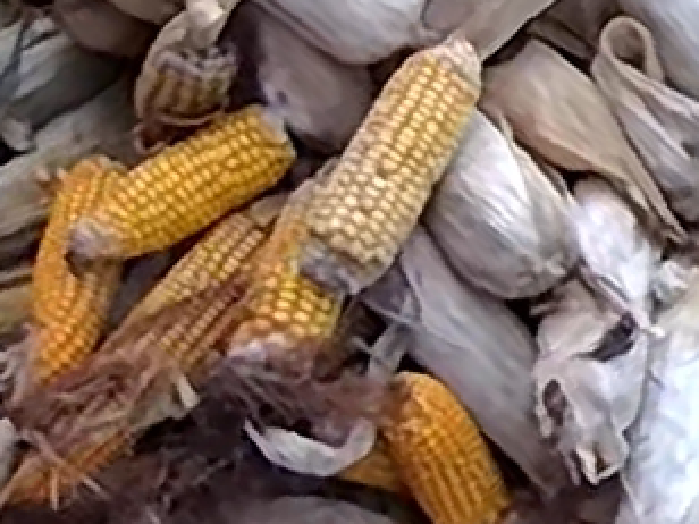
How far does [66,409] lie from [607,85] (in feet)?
0.992

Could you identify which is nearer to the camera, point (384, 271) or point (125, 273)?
point (384, 271)

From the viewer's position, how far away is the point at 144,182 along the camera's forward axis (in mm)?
655

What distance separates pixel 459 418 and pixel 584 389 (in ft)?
0.211

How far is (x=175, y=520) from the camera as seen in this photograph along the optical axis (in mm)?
644

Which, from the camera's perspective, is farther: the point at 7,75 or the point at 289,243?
the point at 7,75

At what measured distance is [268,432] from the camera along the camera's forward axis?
0.616 metres

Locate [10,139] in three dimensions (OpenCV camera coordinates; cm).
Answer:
(-19.6, -7.1, 77.8)

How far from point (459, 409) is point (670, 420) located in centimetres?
9.3

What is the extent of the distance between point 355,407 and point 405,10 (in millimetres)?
186

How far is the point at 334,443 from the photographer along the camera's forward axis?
63.8cm

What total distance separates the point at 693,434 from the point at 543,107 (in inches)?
6.88

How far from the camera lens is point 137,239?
662mm

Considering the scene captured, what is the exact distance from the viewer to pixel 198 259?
2.189 feet

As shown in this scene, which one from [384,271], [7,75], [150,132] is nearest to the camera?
[384,271]

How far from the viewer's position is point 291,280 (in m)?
0.627

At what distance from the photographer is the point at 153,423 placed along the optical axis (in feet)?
2.035

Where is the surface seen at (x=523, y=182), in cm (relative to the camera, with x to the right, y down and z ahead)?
(7.9, -3.6, 62.8)

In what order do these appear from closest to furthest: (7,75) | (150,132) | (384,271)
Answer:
1. (384,271)
2. (150,132)
3. (7,75)

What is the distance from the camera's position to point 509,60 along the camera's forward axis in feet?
2.259

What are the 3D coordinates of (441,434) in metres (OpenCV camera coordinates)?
(0.042, 0.080, 0.637)

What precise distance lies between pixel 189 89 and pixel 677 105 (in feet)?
0.764

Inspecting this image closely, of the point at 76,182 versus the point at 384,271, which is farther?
the point at 76,182
